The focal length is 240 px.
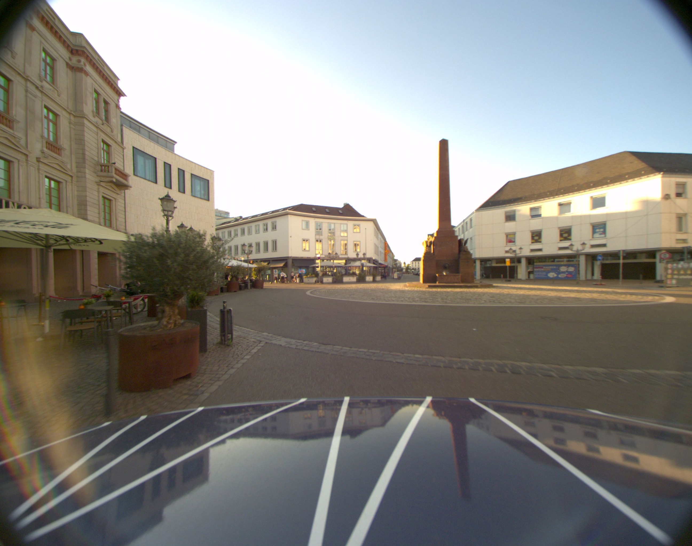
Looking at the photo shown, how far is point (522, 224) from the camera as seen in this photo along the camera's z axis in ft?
121

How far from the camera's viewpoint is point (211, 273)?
11.9 ft

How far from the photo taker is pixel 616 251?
2939cm

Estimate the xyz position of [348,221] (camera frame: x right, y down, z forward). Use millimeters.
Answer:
(251, -9918, 44713)

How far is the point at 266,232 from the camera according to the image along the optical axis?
42.0m

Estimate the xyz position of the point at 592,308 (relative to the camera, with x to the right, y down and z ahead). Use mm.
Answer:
(9137, 1205, 9078)

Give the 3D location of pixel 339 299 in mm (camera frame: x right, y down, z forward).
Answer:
(-419, 1291, 13128)

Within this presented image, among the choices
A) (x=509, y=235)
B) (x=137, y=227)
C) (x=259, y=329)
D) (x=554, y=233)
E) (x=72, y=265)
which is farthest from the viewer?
(x=509, y=235)

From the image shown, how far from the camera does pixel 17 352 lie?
17.0 ft

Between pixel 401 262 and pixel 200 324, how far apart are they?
52.2m

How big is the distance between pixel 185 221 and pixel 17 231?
2465 cm

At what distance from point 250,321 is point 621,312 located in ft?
41.3

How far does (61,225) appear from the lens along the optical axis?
548 centimetres

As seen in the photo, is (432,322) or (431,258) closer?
(432,322)

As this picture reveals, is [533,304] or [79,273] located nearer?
[533,304]

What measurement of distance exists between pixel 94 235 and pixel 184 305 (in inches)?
160

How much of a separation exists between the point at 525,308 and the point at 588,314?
5.63 feet

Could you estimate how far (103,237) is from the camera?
5446 millimetres

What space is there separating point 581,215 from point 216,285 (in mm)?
43917

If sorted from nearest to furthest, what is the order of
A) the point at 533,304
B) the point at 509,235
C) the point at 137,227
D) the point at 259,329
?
the point at 259,329
the point at 533,304
the point at 137,227
the point at 509,235

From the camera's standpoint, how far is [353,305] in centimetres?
1119

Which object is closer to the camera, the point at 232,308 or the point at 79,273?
the point at 232,308

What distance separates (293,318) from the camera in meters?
8.53
